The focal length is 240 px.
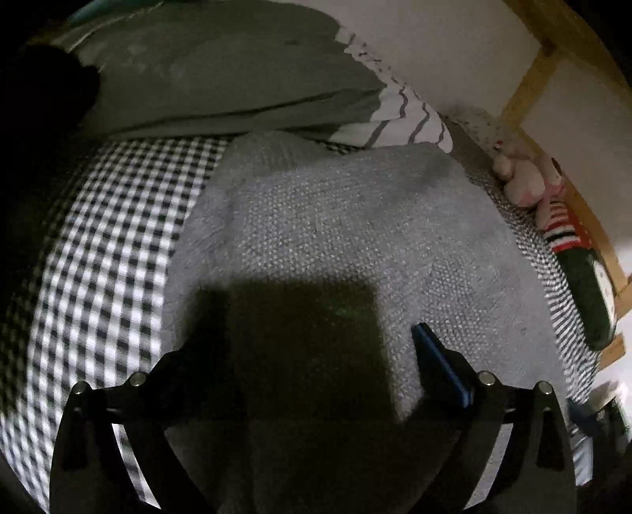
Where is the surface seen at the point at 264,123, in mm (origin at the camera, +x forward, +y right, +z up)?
(295, -69, 195)

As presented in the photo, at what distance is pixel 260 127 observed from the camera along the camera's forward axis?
0.292 m

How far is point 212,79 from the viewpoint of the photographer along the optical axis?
25.5 cm

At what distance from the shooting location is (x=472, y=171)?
1.961ft

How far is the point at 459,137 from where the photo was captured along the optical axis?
0.794 metres

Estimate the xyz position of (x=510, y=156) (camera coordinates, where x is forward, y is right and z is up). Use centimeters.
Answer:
(61.5, 72.2, 39.5)

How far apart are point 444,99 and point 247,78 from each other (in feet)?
3.803

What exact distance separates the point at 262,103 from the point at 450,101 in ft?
3.915

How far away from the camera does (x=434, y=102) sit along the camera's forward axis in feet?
3.102

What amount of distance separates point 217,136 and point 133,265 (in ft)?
0.619

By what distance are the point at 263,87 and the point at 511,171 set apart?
81.8 centimetres

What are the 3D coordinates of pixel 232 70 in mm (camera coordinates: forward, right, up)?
(273, -125, 298)

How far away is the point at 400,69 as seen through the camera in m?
0.815

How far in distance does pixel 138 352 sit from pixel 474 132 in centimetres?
128.5

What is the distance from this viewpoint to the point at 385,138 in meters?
0.386

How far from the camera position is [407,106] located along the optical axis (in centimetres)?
38.9

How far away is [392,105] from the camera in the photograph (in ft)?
1.216

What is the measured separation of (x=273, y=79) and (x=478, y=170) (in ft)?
2.235
